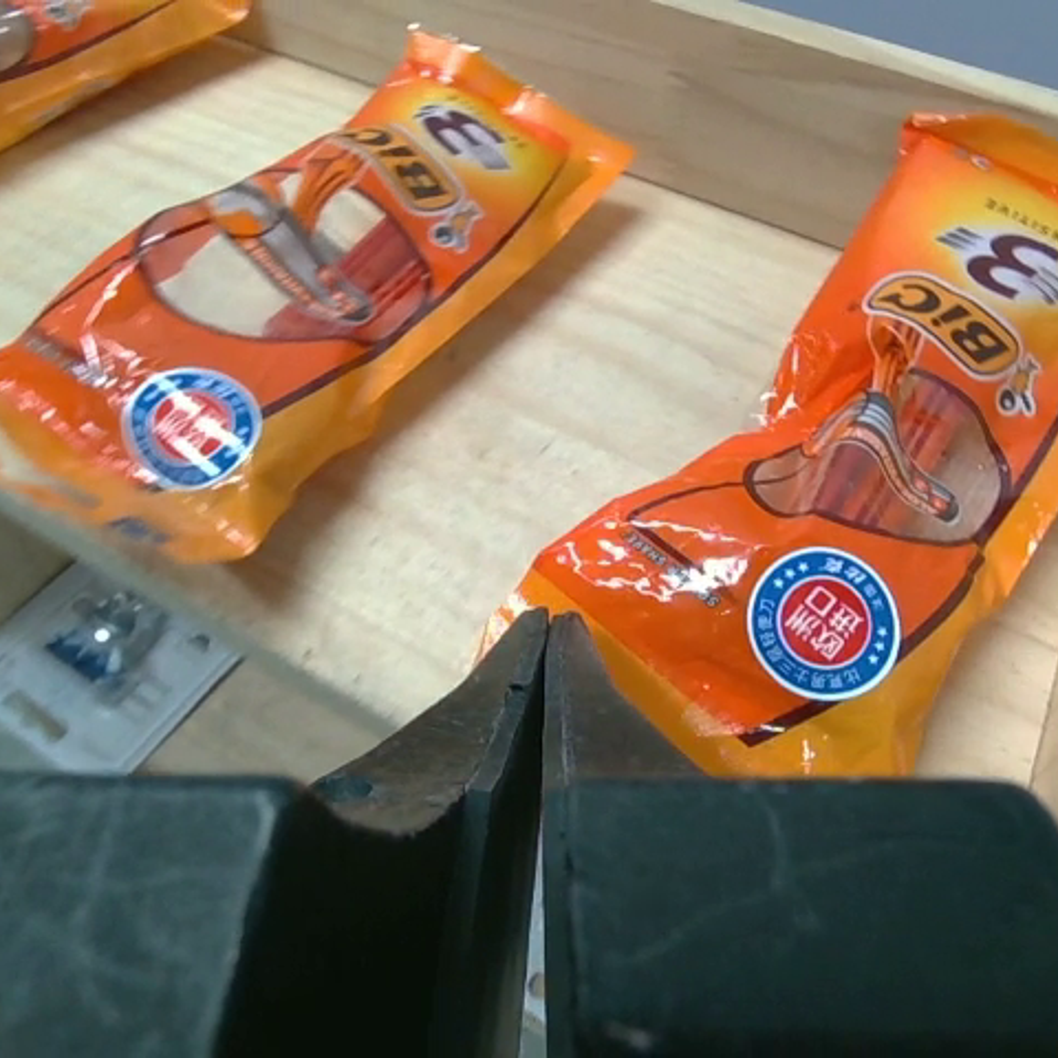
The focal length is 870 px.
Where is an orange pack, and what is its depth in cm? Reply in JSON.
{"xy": [225, 351], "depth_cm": 17.1}
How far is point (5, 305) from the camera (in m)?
0.217
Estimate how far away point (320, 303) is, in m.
0.187
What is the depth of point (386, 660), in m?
0.160
